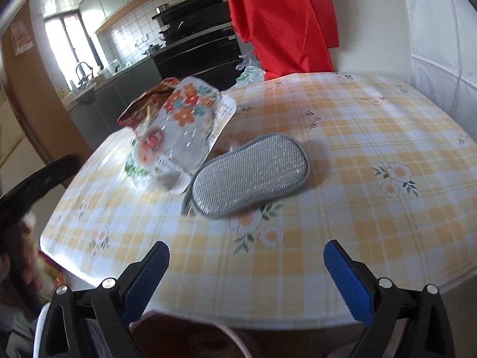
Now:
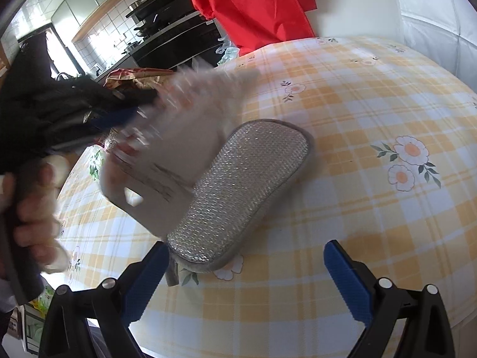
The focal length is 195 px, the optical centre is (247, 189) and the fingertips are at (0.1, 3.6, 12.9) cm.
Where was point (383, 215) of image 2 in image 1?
[373, 212]
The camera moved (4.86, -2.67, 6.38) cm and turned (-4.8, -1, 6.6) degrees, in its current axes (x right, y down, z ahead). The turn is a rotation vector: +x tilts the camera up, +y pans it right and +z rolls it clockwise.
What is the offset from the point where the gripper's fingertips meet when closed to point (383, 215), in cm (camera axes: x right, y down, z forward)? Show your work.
Same point in image 1: (373, 212)
Lens distortion: too large to triangulate
Estimated depth ≈ 11.4 cm
Right of the camera ≈ 9.8 cm
Down from the camera ≈ 1.9 cm
From the fingertips = (right, down, depth) - fingertips = (9.8, 1.9, 11.4) - (0.1, 3.6, 12.9) = (9.7, -1.7, -1.5) cm
Is that point where the fingertips would close? no
